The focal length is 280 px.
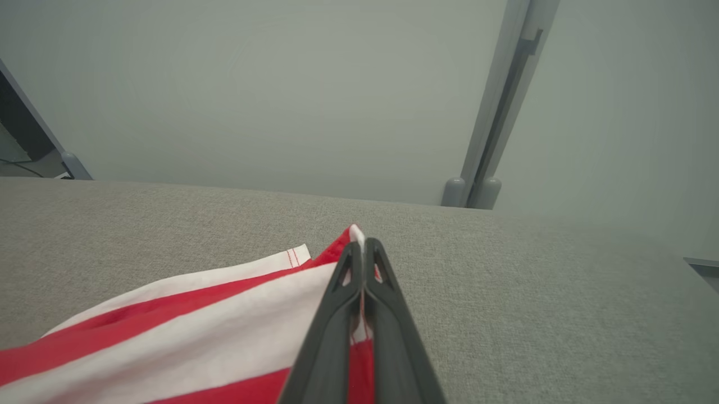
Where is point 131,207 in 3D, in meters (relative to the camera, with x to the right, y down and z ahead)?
(-0.229, -0.018, 0.275)

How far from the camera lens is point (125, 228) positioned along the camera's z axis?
0.25 metres

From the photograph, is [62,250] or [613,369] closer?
[613,369]

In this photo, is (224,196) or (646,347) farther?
(224,196)

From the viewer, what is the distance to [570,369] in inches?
6.25

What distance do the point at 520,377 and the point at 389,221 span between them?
15.0 centimetres

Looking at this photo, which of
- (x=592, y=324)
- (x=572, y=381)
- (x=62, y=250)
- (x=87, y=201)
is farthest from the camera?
(x=87, y=201)

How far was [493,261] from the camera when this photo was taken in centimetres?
22.1

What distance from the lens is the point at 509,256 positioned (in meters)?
0.23

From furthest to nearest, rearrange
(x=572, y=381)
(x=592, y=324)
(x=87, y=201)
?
1. (x=87, y=201)
2. (x=592, y=324)
3. (x=572, y=381)

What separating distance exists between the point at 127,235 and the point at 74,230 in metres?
0.06

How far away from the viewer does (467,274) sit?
210 millimetres

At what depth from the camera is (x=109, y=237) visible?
24.1cm

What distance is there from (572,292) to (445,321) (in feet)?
0.33

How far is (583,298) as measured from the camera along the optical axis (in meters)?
0.20

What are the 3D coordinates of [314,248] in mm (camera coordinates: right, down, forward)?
(-36, 19, 228)

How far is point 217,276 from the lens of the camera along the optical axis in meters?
0.20

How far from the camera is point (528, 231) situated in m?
0.25

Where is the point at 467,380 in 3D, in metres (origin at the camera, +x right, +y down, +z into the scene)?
(0.061, 0.087, 0.155)

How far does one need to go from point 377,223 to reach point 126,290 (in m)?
0.20

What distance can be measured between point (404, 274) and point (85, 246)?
273 mm

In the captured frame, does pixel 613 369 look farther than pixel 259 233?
No

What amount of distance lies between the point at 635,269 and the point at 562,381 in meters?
0.14
